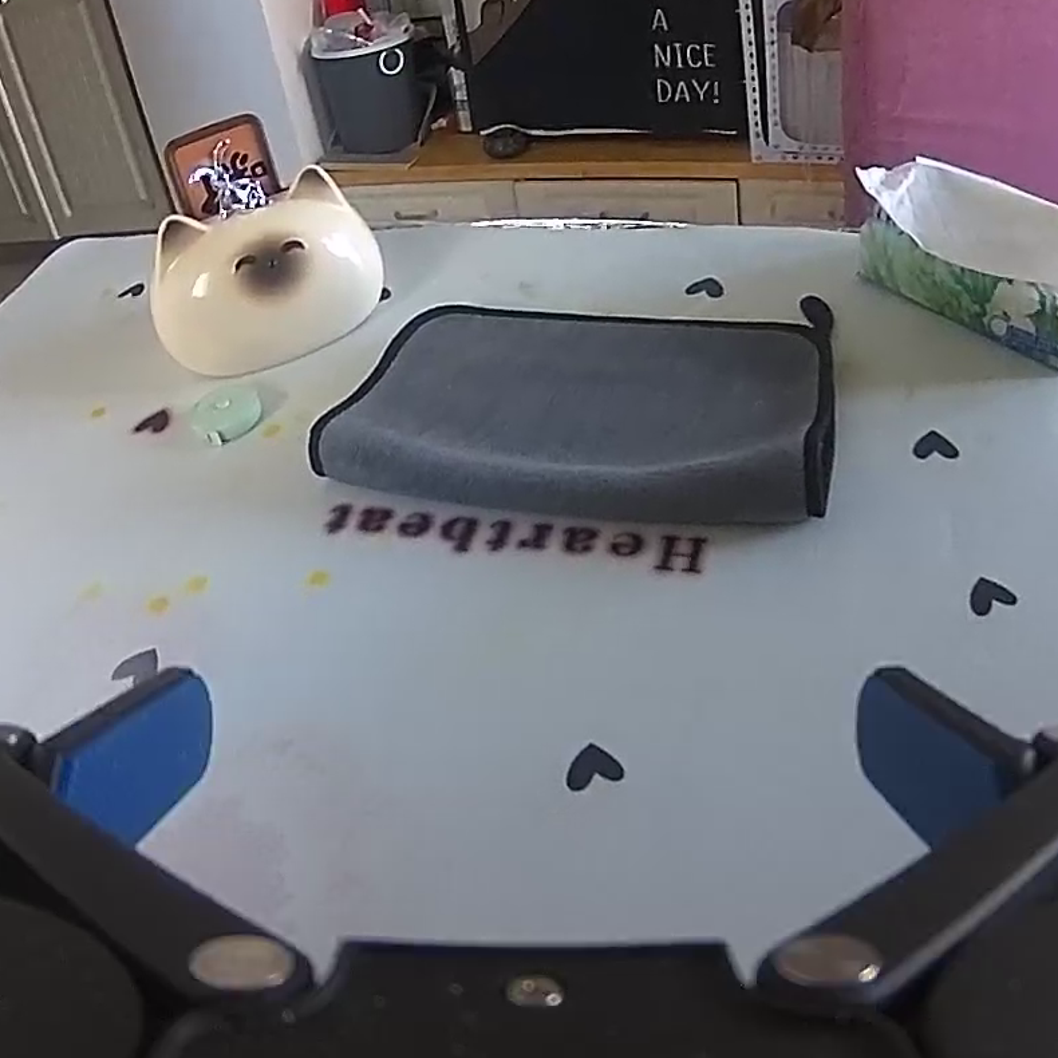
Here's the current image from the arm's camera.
Operator: What does the white cat-shaped ceramic bowl measure across in centimeters?
Robot: 11.3 centimeters
Operator: Determine the length of the white cat-shaped ceramic bowl. Give it in centimeters.
Robot: 17.8 centimeters
Operator: I want to know how far the tissue box is from the camera. Give it in centimeters.
Robot: 55.9 centimeters
Operator: Tell me the distance from the camera to the white cat-shaped ceramic bowl. Give it in centimeters.
Robot: 67.3 centimeters
